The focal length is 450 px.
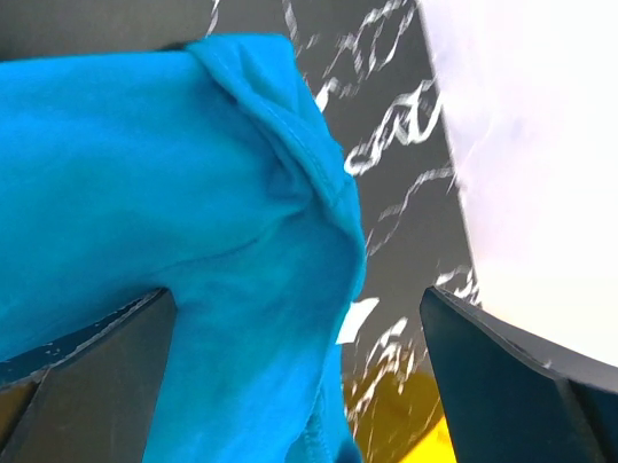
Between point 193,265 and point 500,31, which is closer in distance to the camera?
point 193,265

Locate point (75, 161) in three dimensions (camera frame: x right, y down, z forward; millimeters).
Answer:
(-60, -18, 113)

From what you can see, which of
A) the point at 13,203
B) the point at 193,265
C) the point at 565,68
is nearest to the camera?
the point at 13,203

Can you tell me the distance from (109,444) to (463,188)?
0.225 metres

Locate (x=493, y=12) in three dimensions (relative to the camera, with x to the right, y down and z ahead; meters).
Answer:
(0.077, -0.091, 0.188)

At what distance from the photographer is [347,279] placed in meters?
0.171

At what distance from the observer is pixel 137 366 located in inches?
4.50

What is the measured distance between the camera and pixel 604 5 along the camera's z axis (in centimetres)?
16.1

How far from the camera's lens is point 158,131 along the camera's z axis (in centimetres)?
12.5

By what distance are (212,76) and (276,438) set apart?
130 millimetres

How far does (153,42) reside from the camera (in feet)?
0.432

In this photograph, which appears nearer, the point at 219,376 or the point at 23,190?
the point at 23,190

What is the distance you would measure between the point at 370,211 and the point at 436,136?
0.193 feet

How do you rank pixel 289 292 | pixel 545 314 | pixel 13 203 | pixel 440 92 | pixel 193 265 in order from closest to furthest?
1. pixel 13 203
2. pixel 193 265
3. pixel 289 292
4. pixel 440 92
5. pixel 545 314

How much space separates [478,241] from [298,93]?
17.8cm

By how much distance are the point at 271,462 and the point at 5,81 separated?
151mm

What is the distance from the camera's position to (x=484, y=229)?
0.275 m

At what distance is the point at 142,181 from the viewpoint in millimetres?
123

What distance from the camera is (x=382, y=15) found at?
191 millimetres

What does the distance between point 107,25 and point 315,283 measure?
105 mm

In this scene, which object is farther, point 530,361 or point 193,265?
point 193,265

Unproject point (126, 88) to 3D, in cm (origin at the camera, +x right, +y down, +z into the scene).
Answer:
(-4.9, -3.8, 11.9)

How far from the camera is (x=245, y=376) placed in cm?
15.5
